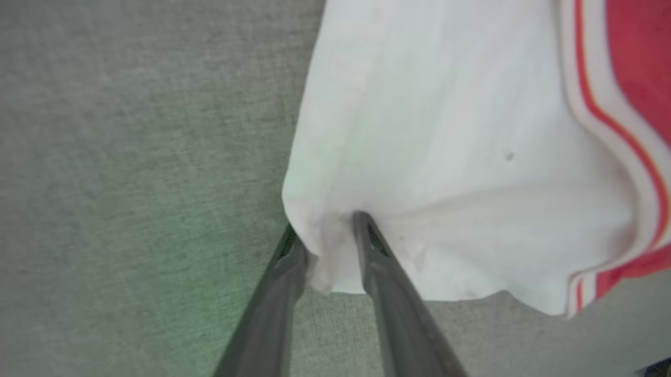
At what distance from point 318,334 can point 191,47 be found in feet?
0.35

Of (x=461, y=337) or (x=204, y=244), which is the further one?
(x=461, y=337)

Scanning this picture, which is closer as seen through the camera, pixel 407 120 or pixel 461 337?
pixel 407 120

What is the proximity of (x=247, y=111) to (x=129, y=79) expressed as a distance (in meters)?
0.03

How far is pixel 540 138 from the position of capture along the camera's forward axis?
0.08 m

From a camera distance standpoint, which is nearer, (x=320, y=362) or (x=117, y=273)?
(x=117, y=273)

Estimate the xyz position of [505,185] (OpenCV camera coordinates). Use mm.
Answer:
(57, 1, 86)

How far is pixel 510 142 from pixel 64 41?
133 millimetres

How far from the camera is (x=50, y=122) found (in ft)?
0.23

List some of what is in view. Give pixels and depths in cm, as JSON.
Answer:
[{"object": "white sleeve", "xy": [445, 131], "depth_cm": 7.8}]

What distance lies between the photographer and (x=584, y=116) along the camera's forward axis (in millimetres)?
81

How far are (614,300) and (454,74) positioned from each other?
13.9 centimetres

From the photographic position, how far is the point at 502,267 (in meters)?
0.09

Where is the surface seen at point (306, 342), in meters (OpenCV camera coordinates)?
(-0.012, 0.065, 0.104)

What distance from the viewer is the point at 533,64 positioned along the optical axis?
0.249 feet

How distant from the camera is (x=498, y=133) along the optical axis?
8.0cm

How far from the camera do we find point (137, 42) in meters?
0.07

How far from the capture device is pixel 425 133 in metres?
0.08
